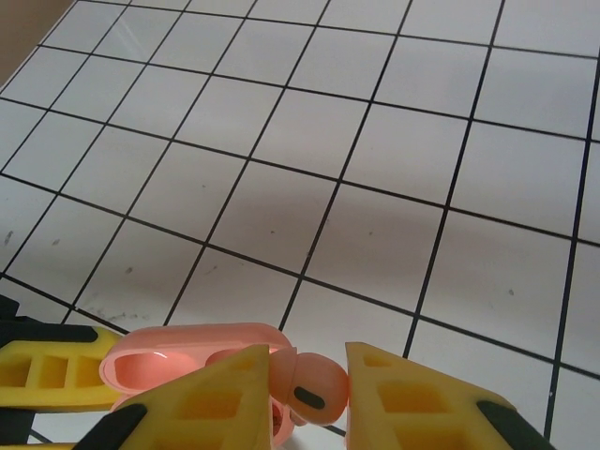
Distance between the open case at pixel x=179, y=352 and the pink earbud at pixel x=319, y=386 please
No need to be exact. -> roughly 5 cm
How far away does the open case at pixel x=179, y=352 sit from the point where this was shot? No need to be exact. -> I'd say 11 cm.
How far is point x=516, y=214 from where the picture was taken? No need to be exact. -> Its depth is about 31 cm.
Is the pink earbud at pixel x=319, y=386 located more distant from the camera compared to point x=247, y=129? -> No.
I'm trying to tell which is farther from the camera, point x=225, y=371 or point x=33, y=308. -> Point x=33, y=308 is the more distant one.
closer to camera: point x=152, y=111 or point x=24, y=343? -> That's point x=24, y=343.
